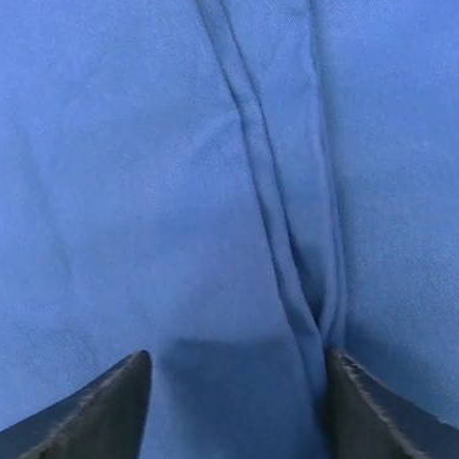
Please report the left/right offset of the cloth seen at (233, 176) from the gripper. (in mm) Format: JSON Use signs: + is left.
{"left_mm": 1}
